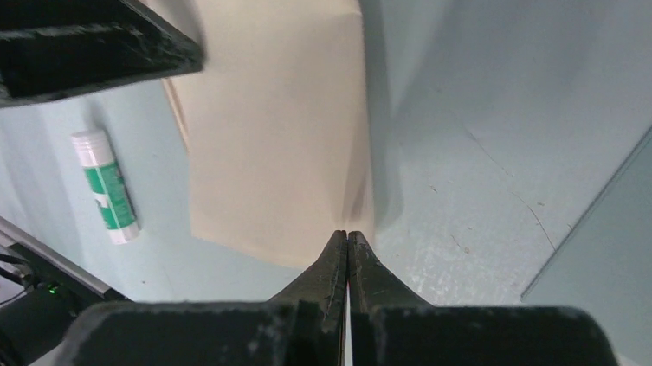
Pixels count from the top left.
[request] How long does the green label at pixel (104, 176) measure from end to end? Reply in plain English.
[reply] 4.5cm end to end.
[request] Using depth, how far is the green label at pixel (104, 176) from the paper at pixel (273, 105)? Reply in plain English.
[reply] Around 15.5cm, point to point.
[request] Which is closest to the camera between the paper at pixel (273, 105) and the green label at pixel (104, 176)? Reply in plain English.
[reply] Closer: the paper
